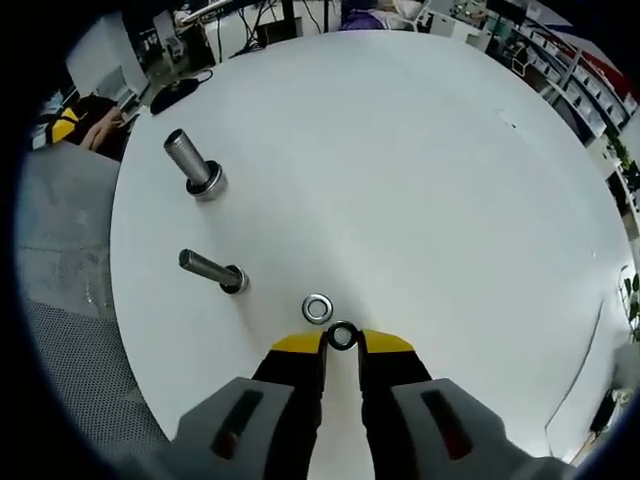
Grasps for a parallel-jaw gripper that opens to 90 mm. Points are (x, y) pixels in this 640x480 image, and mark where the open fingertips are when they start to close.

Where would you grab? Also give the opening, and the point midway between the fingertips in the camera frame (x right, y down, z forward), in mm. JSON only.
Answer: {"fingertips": [[206, 289], [228, 257]], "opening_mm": 23, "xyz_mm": [-65, 19, 105]}

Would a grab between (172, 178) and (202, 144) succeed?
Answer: Yes

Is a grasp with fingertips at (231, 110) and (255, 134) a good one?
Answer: No

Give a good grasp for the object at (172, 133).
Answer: [[159, 187], [222, 134]]

